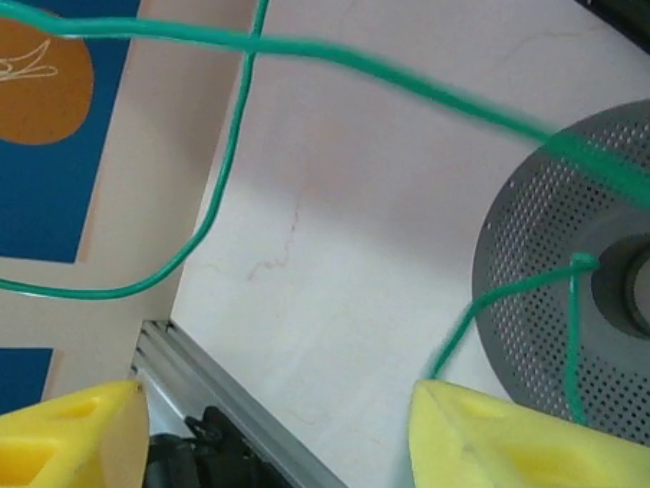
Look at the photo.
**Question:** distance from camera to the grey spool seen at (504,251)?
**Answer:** About 36.5 centimeters

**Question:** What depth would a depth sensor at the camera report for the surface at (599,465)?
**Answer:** About 7.1 centimeters

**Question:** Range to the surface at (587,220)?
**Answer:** About 33.2 centimeters

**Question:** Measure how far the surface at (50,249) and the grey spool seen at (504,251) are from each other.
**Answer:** About 58.3 centimeters

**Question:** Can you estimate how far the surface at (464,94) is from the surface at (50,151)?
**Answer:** About 49.9 centimeters

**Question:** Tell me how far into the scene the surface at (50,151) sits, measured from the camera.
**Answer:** About 67.1 centimeters

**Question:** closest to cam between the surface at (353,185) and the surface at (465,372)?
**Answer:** The surface at (465,372)

